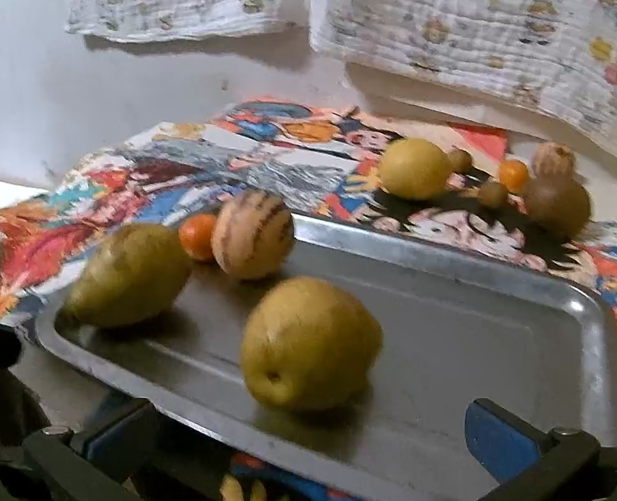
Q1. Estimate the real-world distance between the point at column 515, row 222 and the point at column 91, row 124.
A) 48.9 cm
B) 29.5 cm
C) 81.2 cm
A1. C

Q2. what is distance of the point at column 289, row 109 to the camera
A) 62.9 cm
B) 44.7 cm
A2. A

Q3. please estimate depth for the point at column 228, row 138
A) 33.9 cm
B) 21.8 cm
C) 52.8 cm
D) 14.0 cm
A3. C

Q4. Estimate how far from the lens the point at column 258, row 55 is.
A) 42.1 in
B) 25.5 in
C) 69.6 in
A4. B

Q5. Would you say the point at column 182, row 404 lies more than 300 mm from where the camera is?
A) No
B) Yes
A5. A

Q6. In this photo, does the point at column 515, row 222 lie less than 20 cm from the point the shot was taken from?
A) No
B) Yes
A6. A

